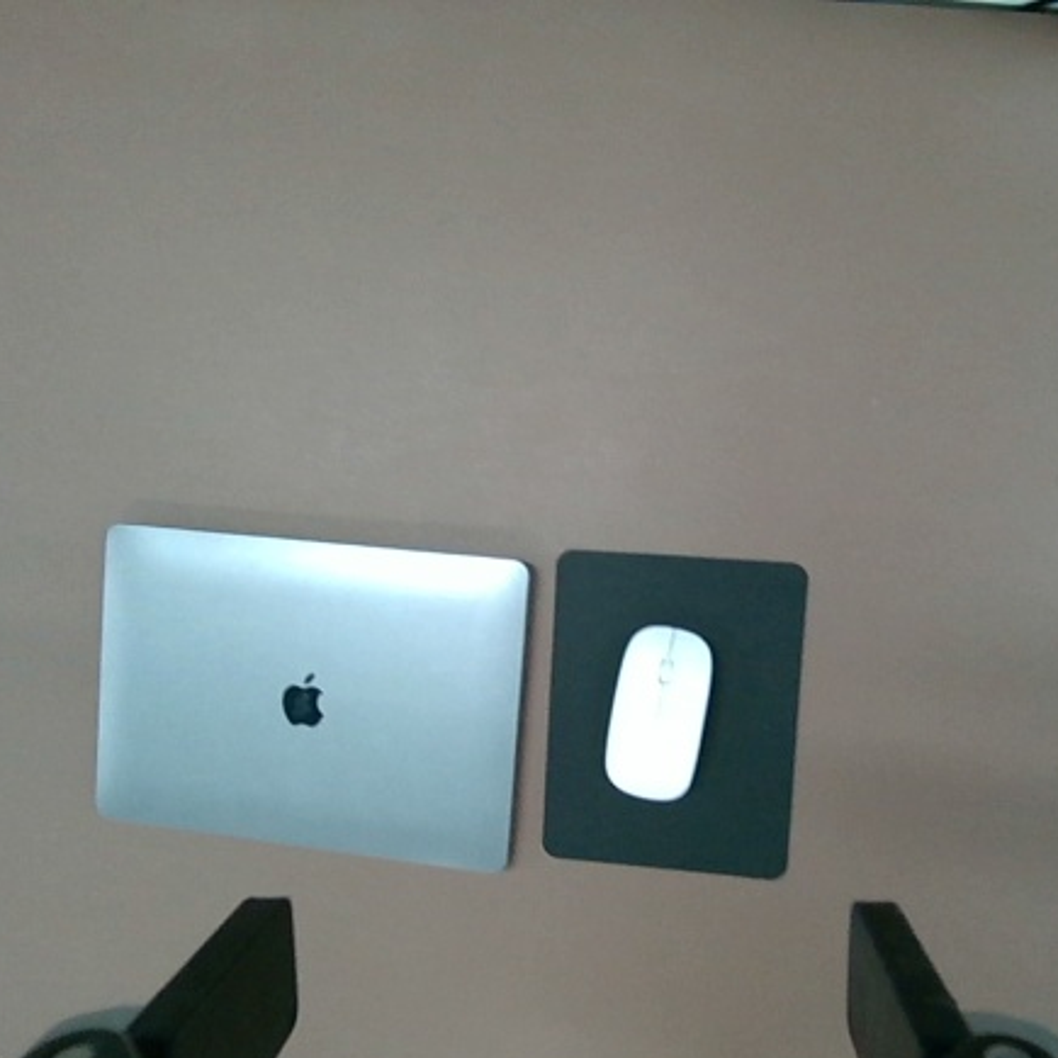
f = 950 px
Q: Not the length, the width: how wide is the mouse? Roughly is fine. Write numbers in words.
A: six centimetres
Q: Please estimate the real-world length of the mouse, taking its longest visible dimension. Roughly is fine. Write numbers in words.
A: eleven centimetres
